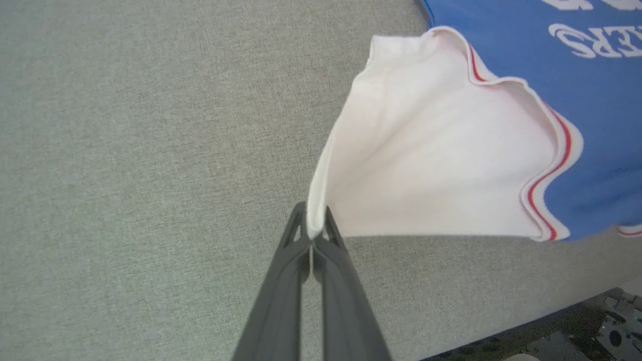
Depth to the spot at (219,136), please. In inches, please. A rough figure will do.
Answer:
7
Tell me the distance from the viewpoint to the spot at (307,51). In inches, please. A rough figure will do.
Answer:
7
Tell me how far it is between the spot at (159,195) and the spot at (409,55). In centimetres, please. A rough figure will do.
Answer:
19
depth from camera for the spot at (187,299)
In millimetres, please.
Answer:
153
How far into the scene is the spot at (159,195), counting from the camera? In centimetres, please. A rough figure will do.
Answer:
16
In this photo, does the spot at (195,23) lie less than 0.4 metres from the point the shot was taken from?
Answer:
Yes
